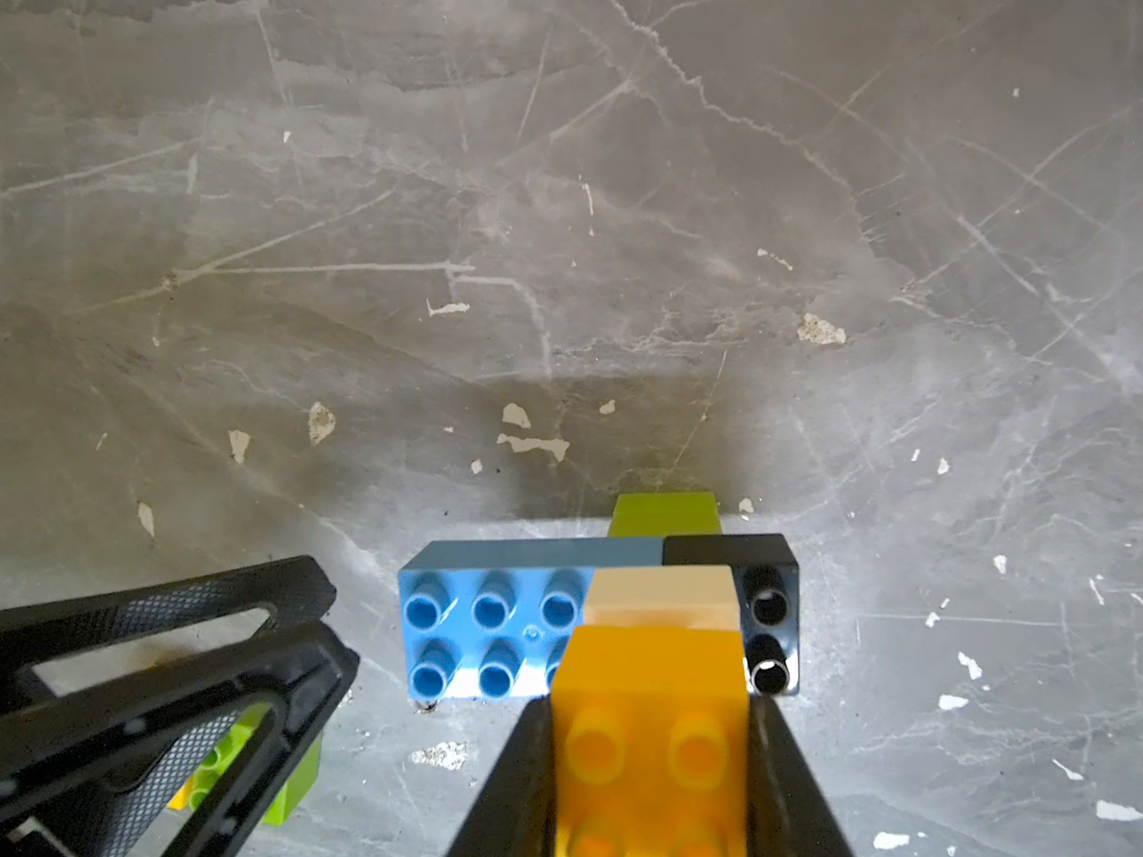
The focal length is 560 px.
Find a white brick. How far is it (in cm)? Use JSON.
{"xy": [660, 598], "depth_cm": 10.2}
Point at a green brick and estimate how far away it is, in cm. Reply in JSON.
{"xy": [663, 517], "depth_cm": 16.6}
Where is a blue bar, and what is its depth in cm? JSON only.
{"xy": [487, 624], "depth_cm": 13.4}
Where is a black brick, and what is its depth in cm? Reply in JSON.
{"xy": [767, 588], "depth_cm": 12.9}
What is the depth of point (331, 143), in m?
0.18
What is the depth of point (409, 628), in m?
0.14
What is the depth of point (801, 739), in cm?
20.0
